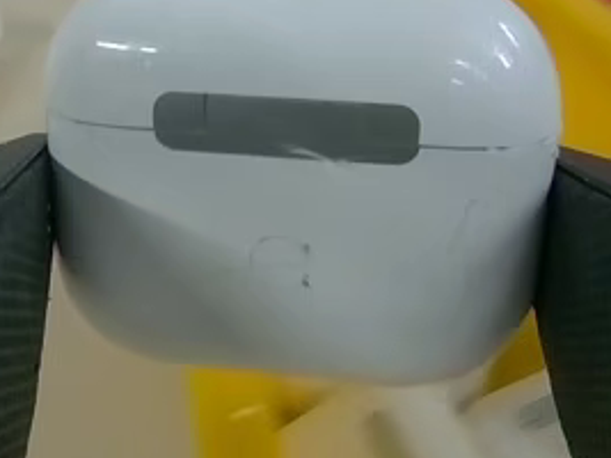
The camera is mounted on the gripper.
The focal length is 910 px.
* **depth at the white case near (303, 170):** 0.09 metres
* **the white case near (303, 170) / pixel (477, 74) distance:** 0.02 metres
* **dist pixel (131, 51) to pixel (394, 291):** 0.03 metres
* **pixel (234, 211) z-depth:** 0.09 metres
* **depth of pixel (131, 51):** 0.08 metres
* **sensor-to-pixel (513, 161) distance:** 0.09 metres
